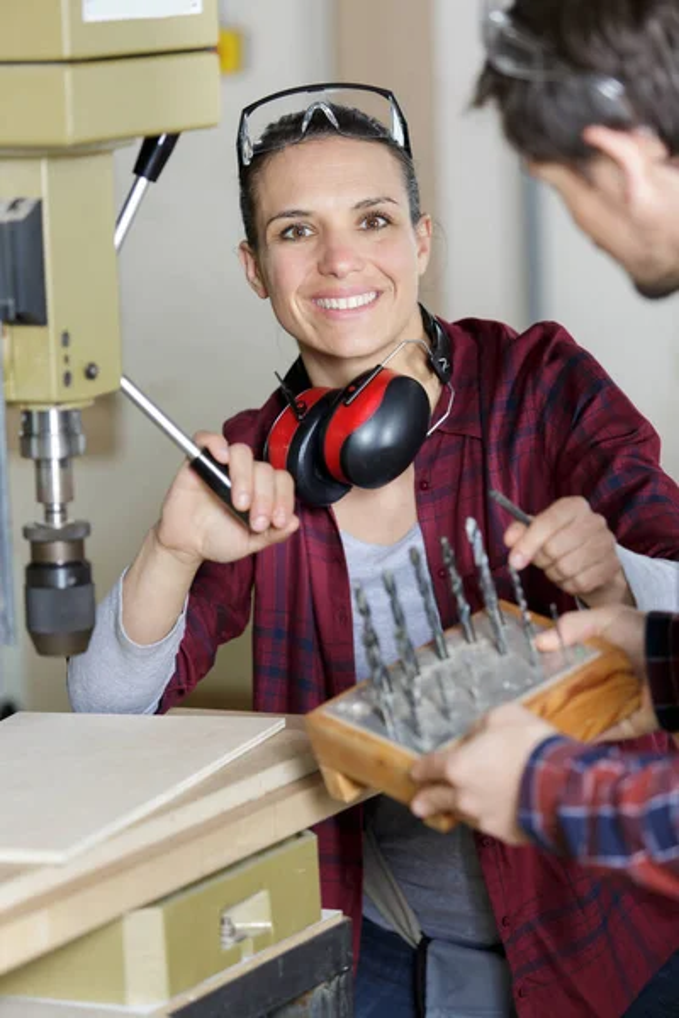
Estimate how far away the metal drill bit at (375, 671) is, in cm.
179.6
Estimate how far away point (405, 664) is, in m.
1.814
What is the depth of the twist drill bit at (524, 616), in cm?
184.8
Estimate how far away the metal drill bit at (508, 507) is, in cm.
190.0
